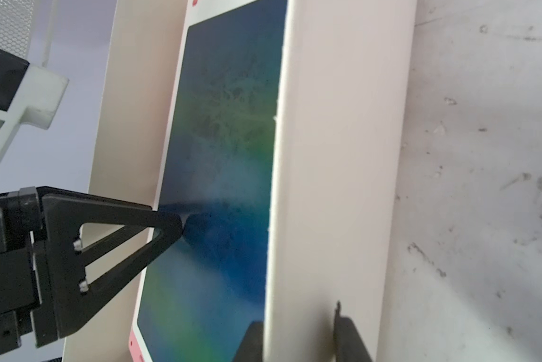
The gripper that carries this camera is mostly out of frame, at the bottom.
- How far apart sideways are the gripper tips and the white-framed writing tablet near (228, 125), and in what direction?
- left: 4.1 centimetres
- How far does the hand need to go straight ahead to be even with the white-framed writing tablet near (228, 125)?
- 10.5 centimetres
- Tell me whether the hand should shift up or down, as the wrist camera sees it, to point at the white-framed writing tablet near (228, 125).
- up
